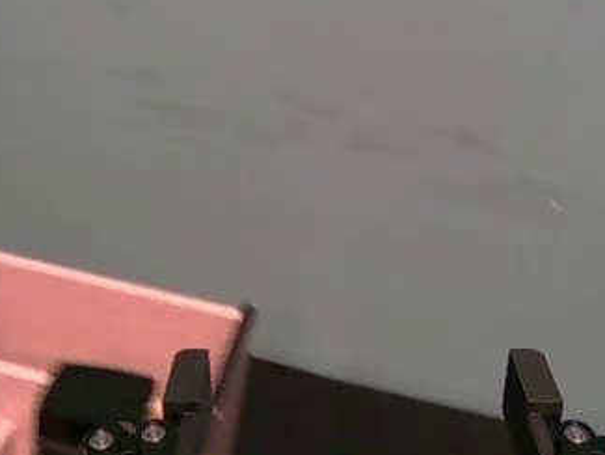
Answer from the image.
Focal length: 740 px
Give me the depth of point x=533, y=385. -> around 0.154 metres
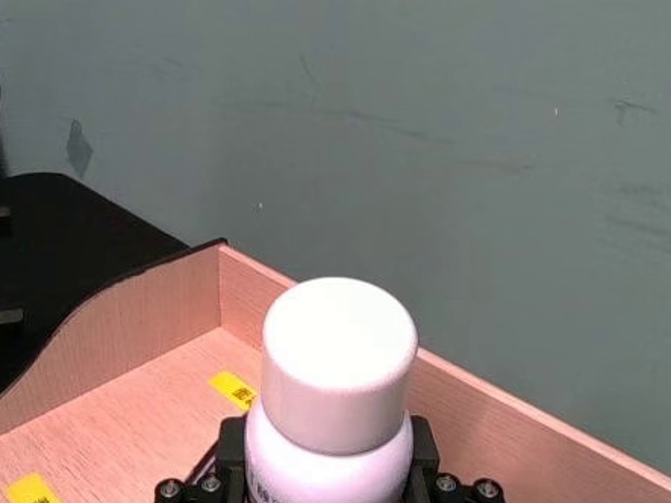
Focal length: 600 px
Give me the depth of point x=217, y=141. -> around 0.541 metres
